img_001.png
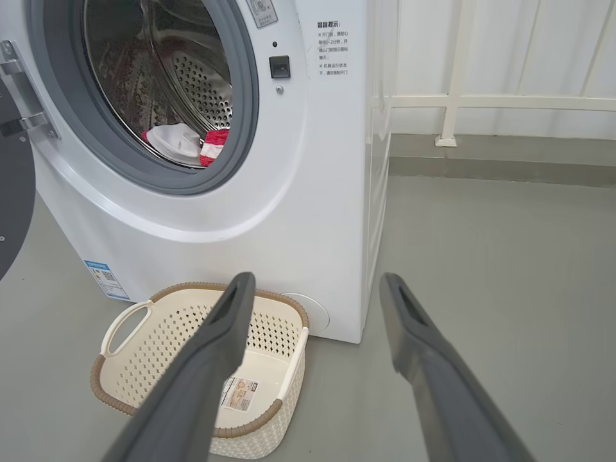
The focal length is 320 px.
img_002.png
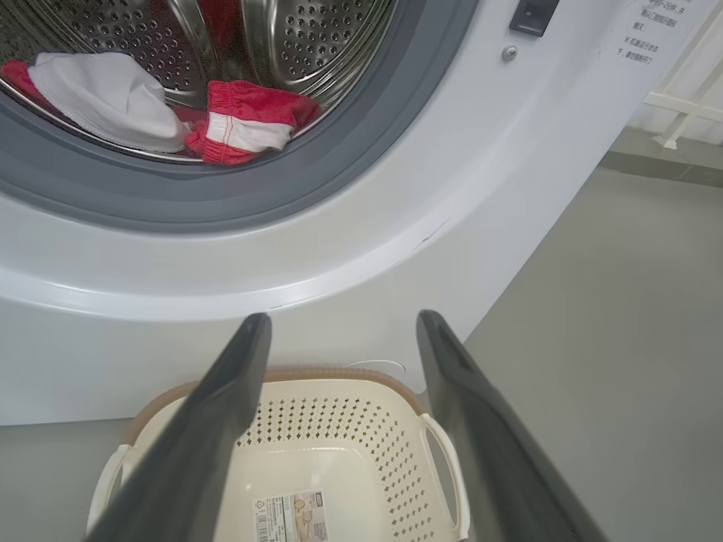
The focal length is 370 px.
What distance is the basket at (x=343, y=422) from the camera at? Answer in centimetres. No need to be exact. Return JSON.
{"answer_cm": 44}
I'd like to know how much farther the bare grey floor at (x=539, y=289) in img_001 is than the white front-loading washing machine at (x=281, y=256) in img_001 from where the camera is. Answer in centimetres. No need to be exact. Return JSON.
{"answer_cm": 17}
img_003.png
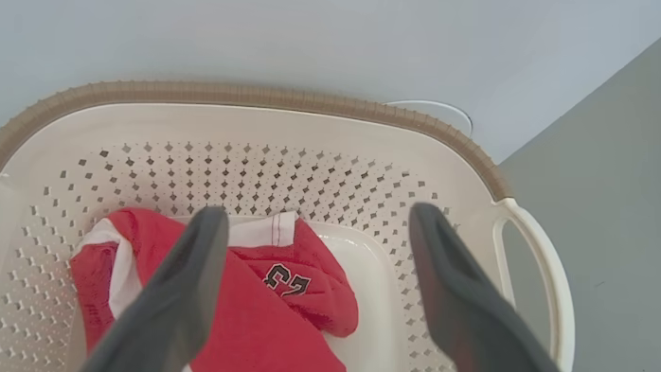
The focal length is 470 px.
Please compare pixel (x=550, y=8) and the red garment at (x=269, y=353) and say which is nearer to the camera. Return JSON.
{"answer": "pixel (x=550, y=8)"}
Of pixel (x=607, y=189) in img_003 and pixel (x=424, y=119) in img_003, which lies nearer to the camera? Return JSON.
{"answer": "pixel (x=424, y=119) in img_003"}
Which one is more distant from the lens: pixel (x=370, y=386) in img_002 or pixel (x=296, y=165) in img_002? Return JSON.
{"answer": "pixel (x=370, y=386) in img_002"}
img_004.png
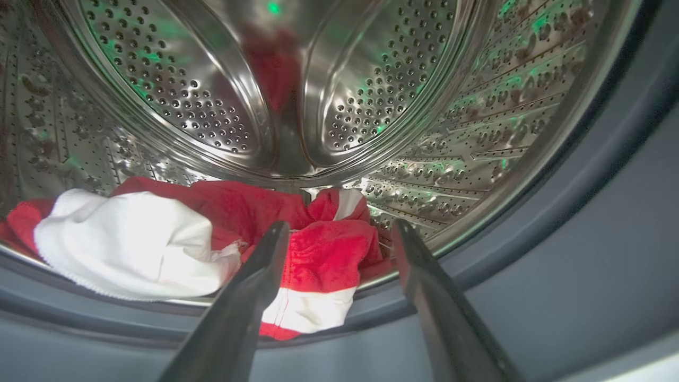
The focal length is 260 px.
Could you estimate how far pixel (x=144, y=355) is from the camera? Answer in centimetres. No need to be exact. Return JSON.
{"answer_cm": 13}
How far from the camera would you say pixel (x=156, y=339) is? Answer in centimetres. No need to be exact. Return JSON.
{"answer_cm": 14}
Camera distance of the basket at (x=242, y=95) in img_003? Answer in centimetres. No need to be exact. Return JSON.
{"answer_cm": 26}
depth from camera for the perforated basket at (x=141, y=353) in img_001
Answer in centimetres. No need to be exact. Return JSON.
{"answer_cm": 50}
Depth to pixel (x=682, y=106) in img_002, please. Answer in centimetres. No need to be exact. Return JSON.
{"answer_cm": 128}
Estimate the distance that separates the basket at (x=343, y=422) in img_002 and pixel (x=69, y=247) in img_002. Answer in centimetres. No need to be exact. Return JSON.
{"answer_cm": 34}
